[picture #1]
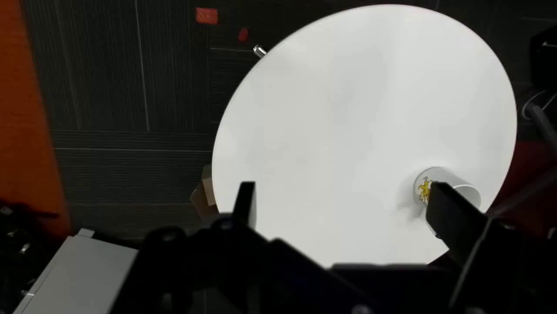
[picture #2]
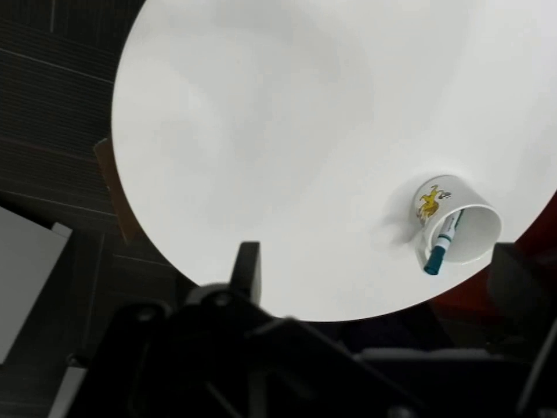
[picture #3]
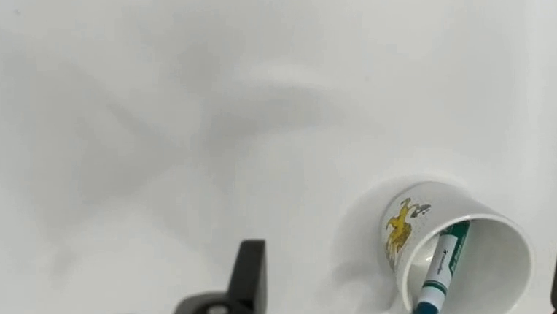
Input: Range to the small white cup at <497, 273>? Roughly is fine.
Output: Roughly 38 cm from the viewpoint.
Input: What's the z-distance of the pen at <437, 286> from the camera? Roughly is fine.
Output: Close to 36 cm.
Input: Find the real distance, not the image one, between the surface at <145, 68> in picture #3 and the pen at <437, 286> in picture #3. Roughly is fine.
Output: Just about 25 cm.
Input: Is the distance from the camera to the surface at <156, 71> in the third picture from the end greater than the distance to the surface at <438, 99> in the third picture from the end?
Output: Yes
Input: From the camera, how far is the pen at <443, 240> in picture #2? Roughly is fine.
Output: It's roughly 52 cm from the lens.
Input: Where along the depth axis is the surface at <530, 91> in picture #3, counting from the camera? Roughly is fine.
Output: That's 41 cm.
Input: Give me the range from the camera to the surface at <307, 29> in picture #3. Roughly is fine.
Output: 38 cm or so.
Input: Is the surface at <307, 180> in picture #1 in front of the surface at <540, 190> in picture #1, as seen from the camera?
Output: Yes
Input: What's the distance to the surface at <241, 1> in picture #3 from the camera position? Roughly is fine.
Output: Depth: 37 cm.
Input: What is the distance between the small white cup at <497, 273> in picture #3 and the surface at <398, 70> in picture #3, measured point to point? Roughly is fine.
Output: I'd say 17 cm.
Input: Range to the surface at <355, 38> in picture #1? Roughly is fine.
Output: The depth is 52 cm.
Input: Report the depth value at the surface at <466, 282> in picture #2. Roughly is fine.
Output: Around 178 cm.
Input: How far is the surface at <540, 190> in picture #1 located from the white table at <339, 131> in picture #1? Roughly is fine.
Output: I'd say 166 cm.
